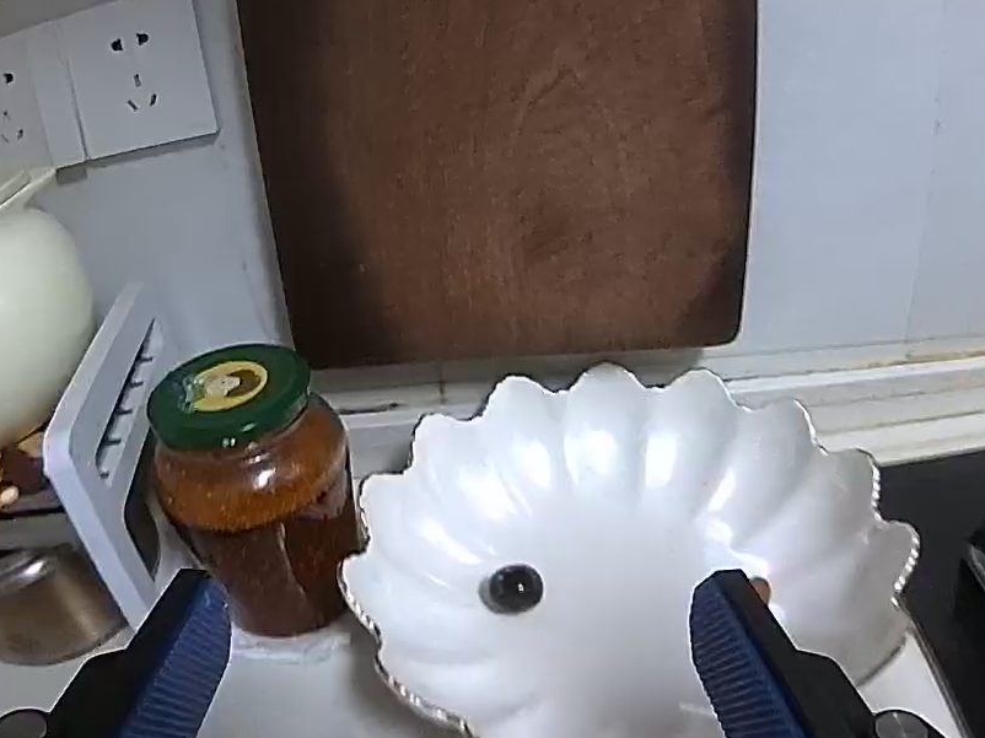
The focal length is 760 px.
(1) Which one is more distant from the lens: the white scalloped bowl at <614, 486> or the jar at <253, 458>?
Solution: The white scalloped bowl.
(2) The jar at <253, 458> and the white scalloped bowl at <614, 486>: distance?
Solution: About 228mm.
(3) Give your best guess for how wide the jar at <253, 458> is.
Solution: About 93mm.
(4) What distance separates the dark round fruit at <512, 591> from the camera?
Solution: About 378mm.
